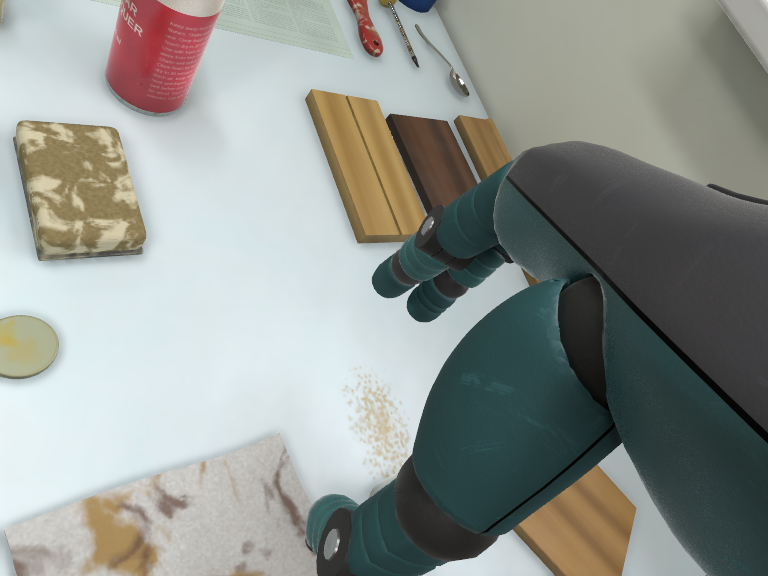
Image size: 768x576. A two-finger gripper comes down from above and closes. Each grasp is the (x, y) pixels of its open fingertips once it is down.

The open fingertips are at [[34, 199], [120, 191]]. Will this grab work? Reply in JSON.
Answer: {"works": false, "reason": "too_narrow"}

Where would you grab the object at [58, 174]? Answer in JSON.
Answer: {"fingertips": [[6, 195], [142, 194]]}

